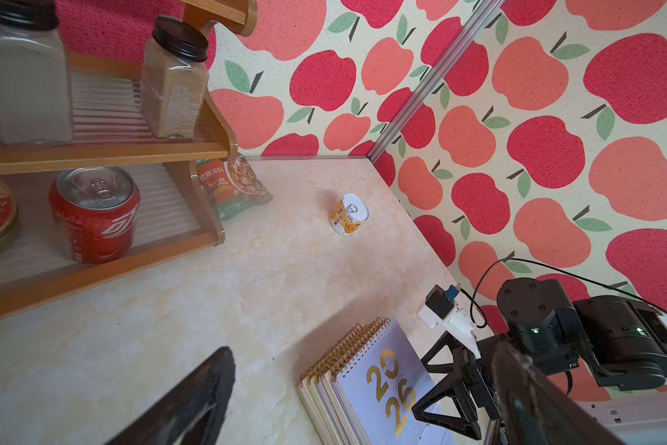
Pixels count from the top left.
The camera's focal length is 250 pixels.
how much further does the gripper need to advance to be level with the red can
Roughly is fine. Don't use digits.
six inches
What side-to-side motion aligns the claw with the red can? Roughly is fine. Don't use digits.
left ten inches
